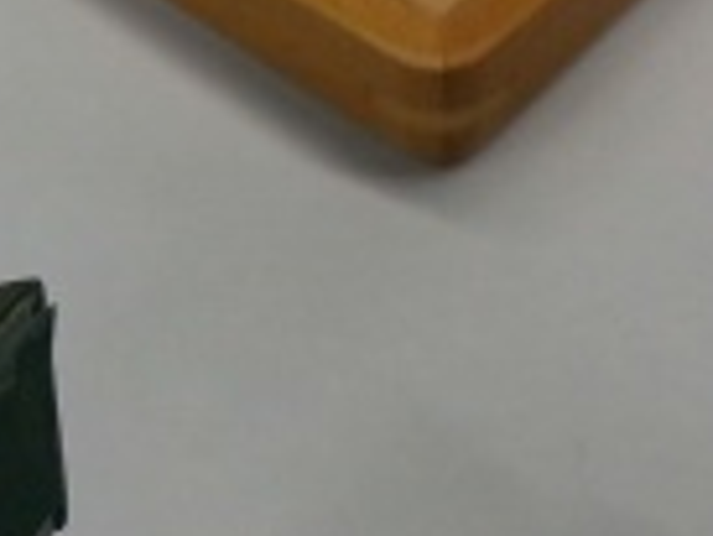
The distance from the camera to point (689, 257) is 154 millimetres.
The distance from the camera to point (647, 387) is 143 millimetres.
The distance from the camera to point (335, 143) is 167 millimetres.
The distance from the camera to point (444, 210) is 160 millimetres.
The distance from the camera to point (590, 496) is 136 millimetres.
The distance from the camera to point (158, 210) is 162 millimetres.
